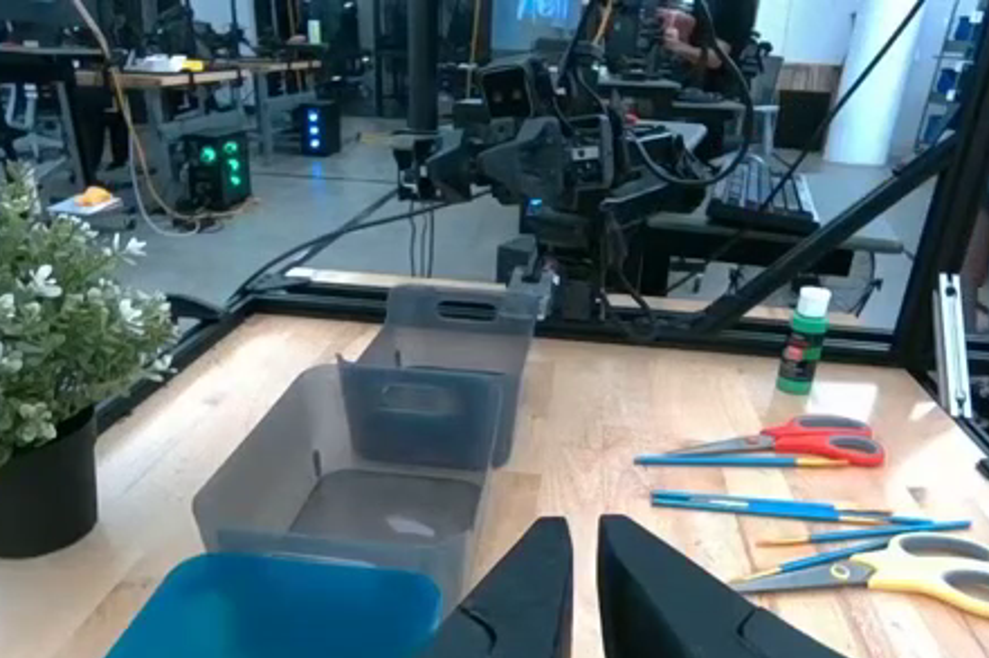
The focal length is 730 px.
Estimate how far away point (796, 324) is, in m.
0.675
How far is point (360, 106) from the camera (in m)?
4.850
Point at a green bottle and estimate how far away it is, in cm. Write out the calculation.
Location: (808, 324)
Edge pixels: (791, 391), (819, 287)
Size in the image = sqrt((819 - 791)**2 + (391 - 287)**2) = 108 px
Physical size ~ 10.0 cm
Distance = focal length * physical size / size in the image = 730 * 10.0 / 108 = 67.6 cm
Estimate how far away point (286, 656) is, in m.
0.371
